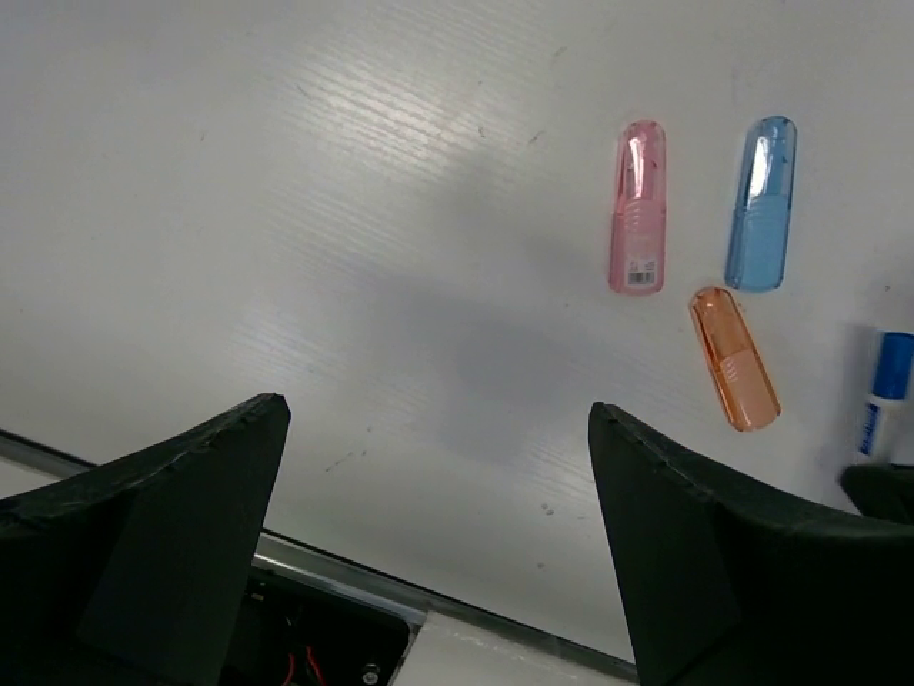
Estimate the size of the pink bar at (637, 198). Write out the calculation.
Physical size ≈ 8.5 cm
Edges: (637, 122), (637, 295)
Size in the image = 295 − 122 = 173 px
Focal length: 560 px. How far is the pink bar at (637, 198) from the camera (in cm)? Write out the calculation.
Depth = focal length × physical size / size in the image = 560 × 8.5 / 173 = 27.5 cm
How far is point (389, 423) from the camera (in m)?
0.32
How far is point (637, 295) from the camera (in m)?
0.29
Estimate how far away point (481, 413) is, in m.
0.32
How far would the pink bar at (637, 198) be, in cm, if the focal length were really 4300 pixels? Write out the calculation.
Depth = focal length × physical size / size in the image = 4300 × 8.5 / 173 = 211.3 cm
